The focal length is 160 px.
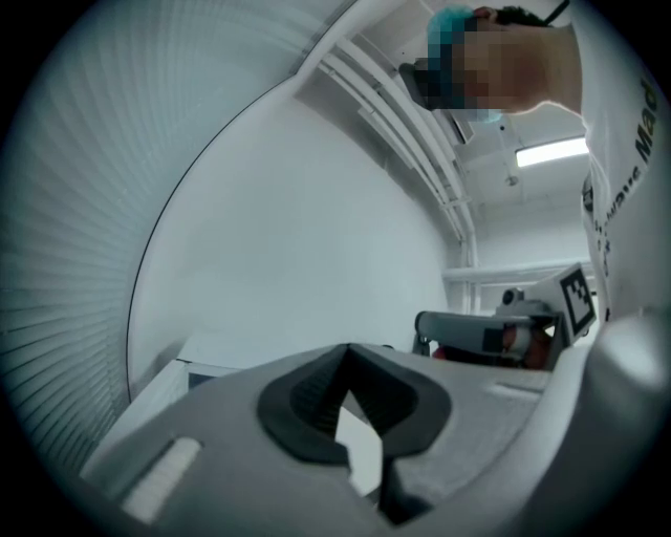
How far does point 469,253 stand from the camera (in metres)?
2.347

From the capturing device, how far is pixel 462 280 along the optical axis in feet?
7.484

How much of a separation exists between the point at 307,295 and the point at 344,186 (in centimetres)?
84.1

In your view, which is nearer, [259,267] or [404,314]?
[259,267]

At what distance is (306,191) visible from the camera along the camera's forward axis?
3.005ft

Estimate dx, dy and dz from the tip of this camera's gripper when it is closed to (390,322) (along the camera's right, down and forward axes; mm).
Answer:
(473, 456, 1280)

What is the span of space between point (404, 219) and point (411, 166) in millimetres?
626

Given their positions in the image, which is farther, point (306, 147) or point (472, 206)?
point (472, 206)

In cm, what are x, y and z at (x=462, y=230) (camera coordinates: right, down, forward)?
(216.7, -65.9, 231.4)

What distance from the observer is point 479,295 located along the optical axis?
2.161 metres

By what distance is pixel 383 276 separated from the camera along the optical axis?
1.346 meters

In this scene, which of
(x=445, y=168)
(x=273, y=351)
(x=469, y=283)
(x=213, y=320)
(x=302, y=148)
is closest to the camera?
(x=213, y=320)

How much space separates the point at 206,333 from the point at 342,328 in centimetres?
78.4

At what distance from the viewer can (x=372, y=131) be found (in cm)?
146.6

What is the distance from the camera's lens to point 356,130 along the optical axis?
1288 millimetres

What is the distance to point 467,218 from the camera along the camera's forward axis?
78.58 inches

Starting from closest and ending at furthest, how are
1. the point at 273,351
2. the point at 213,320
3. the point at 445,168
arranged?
the point at 213,320 → the point at 273,351 → the point at 445,168

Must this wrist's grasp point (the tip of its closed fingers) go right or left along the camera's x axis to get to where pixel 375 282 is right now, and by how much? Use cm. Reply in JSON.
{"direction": "right", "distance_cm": 29.7}

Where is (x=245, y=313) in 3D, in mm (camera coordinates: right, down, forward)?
(-438, 214, 671)

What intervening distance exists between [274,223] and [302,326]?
58.4 cm

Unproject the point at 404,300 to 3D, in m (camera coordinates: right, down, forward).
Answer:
(0.681, 0.340, 1.561)

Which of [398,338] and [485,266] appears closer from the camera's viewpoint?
[398,338]

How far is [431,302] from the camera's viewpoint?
206.9cm

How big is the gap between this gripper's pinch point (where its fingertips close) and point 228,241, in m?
0.763

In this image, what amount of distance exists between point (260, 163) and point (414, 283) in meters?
1.822

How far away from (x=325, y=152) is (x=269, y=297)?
1.075m

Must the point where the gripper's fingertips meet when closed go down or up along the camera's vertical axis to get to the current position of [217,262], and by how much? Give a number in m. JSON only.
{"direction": "up", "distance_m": 0.076}
